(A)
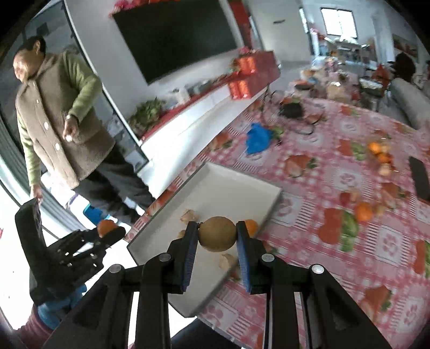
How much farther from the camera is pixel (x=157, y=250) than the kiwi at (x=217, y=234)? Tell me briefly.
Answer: 208 mm more distance.
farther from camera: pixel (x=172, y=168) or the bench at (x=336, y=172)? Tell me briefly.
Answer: Farther: pixel (x=172, y=168)
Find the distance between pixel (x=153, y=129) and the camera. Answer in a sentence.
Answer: Pixel (x=153, y=129) sits about 1570 mm away.
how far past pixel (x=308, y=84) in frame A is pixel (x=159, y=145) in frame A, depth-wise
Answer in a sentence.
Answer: My estimate is 878 mm.
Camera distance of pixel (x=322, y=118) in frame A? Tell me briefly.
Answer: 446 mm or so.
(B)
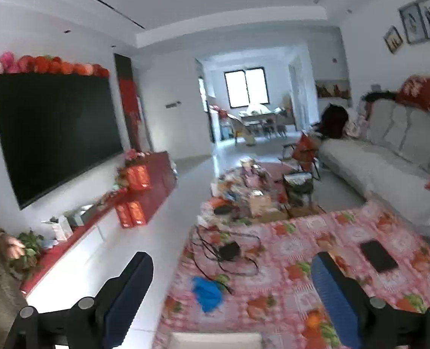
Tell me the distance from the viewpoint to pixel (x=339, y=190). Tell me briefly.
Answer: 2227 mm.
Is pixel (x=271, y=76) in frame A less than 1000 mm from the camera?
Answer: no
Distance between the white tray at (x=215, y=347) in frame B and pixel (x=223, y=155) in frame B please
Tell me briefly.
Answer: Straight line: 4618 mm.
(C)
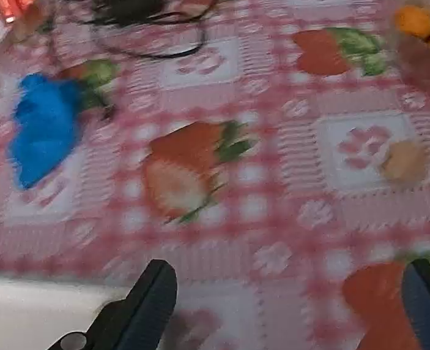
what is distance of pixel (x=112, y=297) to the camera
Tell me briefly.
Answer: About 186 mm.
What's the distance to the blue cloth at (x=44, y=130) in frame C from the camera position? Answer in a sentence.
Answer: It's 299 mm away.
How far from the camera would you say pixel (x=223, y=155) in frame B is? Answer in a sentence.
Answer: That's 4957 mm.
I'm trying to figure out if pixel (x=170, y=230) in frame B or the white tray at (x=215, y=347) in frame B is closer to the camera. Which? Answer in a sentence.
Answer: That's the white tray at (x=215, y=347) in frame B.
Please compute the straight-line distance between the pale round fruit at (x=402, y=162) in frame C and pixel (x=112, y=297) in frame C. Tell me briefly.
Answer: Just about 196 mm.
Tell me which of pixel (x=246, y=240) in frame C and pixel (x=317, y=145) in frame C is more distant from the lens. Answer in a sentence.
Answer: Pixel (x=317, y=145) in frame C is more distant.
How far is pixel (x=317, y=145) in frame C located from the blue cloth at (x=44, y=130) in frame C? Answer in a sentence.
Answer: My estimate is 224 mm.
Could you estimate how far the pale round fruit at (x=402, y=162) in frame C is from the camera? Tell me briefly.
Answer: Close to 226 mm.
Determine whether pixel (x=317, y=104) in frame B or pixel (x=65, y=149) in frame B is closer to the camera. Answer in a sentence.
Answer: Pixel (x=65, y=149) in frame B is closest.
